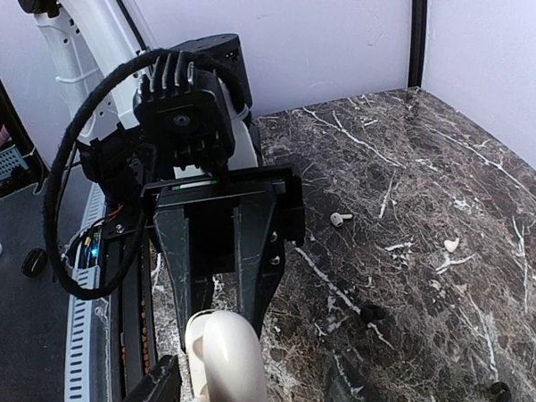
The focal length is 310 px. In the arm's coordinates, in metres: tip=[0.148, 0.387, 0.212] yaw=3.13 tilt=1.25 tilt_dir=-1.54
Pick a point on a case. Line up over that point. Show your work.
Case: pixel (228, 362)
Going straight down, the gripper lands at: (255, 376)
Error right in the image ≈ -0.009 m
Error up in the image ≈ 0.005 m
Image right, in the arm's axes = (cos(yaw), sin(yaw)) = (cos(3.13), sin(3.13)) = (-1.000, 0.012)
Image up, in the arm's axes = (-sin(yaw), cos(yaw)) = (-0.012, -1.000)
Move = error right × image right + error up × image up = -0.009 × (-1.000, 0.012) + 0.005 × (-0.012, -1.000) = (0.009, -0.005) m
Target = tip + move = (0.148, 0.387) + (0.009, -0.005) = (0.157, 0.382) m
Distance to move = √(0.009² + (-0.005)²) = 0.010 m
Lined up to begin with (within 0.02 m)? 0.010 < 0.02, so yes
